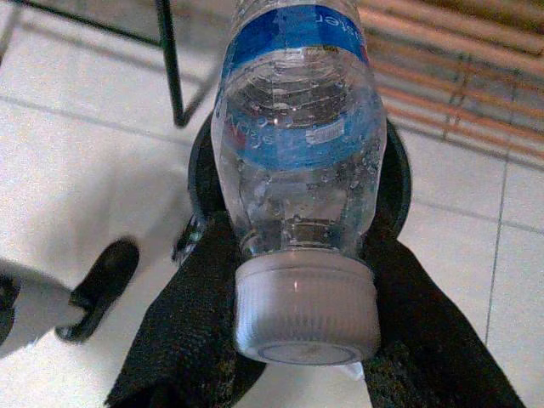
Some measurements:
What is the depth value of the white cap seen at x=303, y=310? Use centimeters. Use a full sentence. The depth of the white cap seen at x=303, y=310 is 5.9 centimeters.
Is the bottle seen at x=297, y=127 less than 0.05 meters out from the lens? No
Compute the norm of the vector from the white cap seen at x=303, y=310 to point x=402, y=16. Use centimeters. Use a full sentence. The straight-line distance between the white cap seen at x=303, y=310 and point x=402, y=16 is 42.0 centimeters.
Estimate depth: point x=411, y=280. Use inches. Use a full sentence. Along the camera's viewing axis, point x=411, y=280 is 2.6 inches out.
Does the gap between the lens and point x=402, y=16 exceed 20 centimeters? Yes
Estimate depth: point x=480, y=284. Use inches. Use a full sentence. Point x=480, y=284 is at a depth of 24.7 inches.
